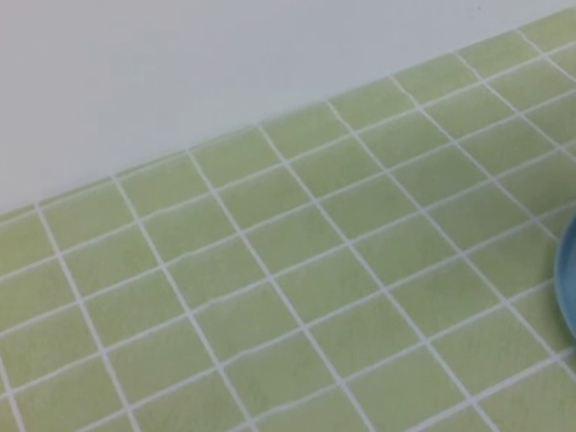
The surface at (440, 22) lies at roughly 671 millimetres from the camera.
The surface at (435, 118) and the surface at (552, 218) are 130 millimetres apart.
For the surface at (457, 260) versus the surface at (6, 211), closer to the camera is the surface at (457, 260).
In the comparison between the surface at (552, 218) and the surface at (435, 118), the closer to the camera is the surface at (552, 218).
The distance from the camera to the surface at (221, 68) is 610 millimetres.
The surface at (89, 193) appears at a camera distance of 615 millimetres.
